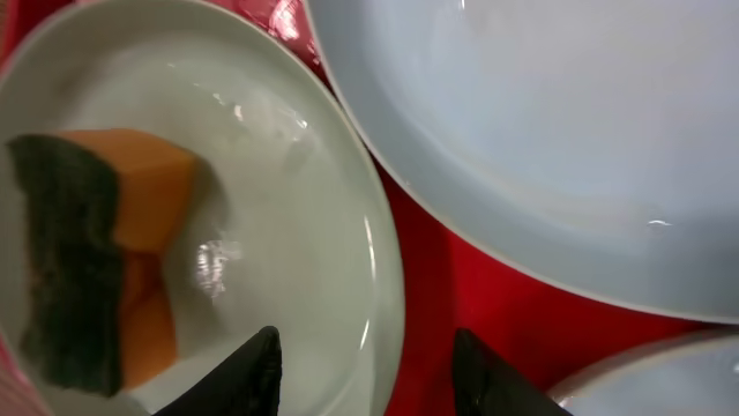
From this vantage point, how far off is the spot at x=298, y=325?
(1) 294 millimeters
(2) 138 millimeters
2
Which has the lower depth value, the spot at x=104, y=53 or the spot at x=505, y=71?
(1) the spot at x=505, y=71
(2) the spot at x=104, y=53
1
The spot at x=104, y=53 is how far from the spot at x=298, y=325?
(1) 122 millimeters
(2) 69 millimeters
1
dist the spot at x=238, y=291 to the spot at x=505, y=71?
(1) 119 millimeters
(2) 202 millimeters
1
